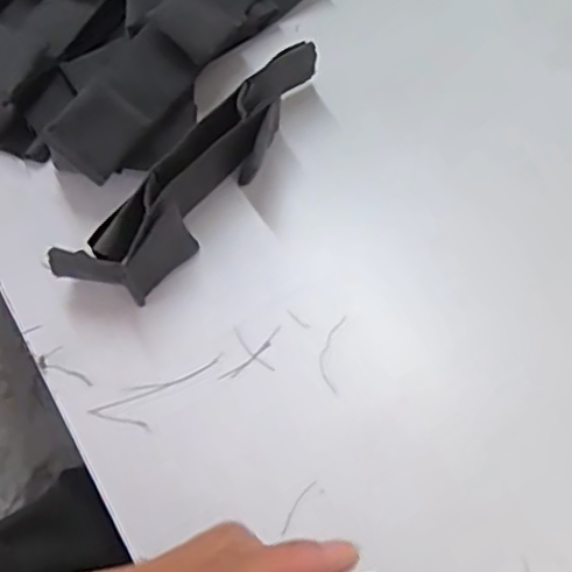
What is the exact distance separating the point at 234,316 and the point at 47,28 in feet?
0.782

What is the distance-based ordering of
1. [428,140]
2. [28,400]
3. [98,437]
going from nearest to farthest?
[98,437]
[428,140]
[28,400]

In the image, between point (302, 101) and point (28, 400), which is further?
point (28, 400)

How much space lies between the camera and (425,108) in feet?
1.638

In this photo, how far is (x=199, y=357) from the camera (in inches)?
16.02

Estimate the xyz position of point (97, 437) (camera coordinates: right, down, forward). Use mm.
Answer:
(-101, 80, 400)

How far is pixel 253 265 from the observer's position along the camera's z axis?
431 millimetres

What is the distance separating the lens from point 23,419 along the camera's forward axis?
1.265 m

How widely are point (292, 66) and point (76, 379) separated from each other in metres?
0.226

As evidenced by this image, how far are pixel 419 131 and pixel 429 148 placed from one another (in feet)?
0.047

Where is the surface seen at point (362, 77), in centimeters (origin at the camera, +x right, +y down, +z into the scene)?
(5.6, -15.1, 49.7)

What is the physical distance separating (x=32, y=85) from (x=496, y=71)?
32.5 centimetres

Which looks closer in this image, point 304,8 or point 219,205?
point 219,205

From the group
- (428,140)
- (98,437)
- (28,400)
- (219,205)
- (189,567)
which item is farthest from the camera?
(28,400)

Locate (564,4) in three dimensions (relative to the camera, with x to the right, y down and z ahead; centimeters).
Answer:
(21.2, -21.4, 50.6)

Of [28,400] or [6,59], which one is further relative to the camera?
[28,400]

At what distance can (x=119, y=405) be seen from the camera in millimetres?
402

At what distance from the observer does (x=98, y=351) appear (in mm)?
418

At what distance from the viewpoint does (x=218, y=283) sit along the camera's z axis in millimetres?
426

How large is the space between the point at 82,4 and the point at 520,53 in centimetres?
31.5

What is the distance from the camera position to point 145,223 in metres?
0.390

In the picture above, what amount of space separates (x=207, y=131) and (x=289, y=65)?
2.88 inches

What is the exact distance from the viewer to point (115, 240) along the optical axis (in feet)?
1.291
